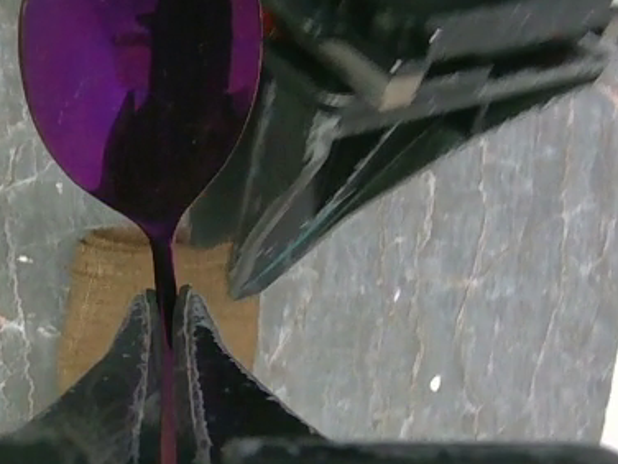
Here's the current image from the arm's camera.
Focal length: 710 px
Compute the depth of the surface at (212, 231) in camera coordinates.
approx. 0.226 m
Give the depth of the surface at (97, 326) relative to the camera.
approx. 0.247 m
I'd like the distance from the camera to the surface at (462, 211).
approx. 0.387 m
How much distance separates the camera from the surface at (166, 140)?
approx. 0.111 m
